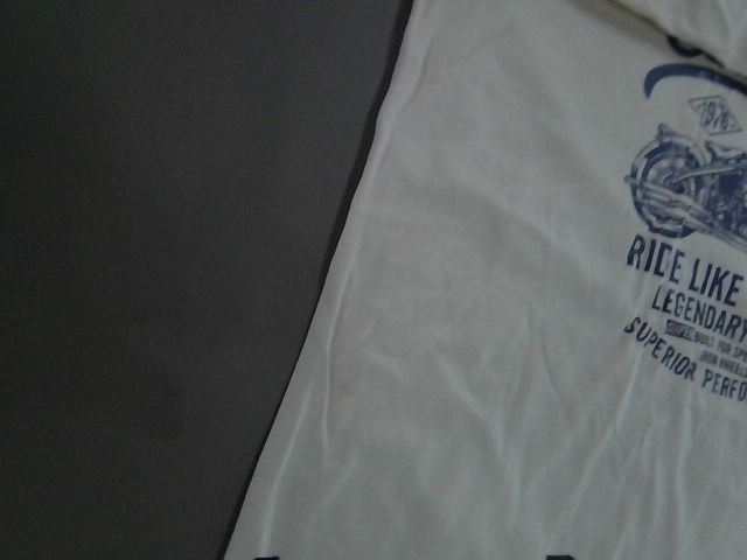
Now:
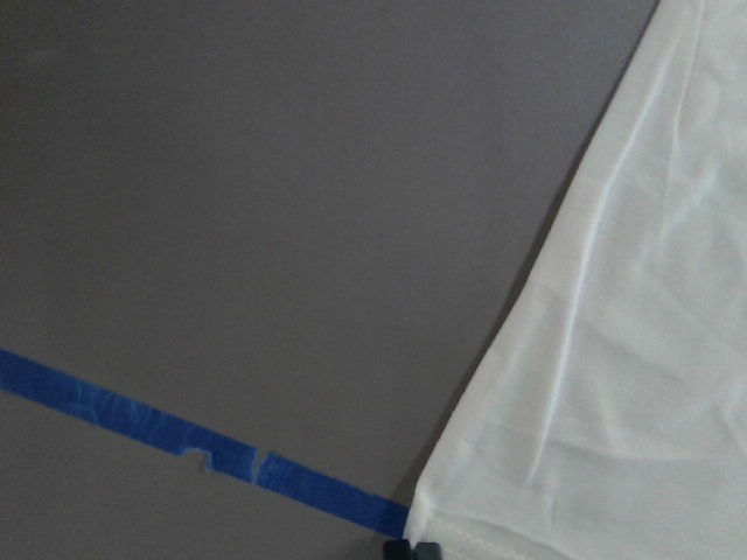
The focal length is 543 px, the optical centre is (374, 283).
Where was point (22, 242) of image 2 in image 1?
out of view
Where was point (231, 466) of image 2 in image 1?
out of view
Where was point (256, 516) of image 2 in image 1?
out of view
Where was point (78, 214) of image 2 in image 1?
out of view
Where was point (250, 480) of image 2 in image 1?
out of view
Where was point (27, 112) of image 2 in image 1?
out of view
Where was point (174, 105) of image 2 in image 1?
out of view
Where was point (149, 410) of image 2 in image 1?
out of view
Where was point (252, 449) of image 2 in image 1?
out of view
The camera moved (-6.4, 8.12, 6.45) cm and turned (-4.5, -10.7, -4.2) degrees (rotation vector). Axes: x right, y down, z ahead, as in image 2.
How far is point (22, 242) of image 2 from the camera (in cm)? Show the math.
Same point in image 1: out of view, so can't triangulate
Estimated depth ≈ 13.8 cm
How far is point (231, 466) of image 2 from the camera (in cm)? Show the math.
Same point in image 1: out of view, so can't triangulate
Estimated depth ≈ 15.1 cm
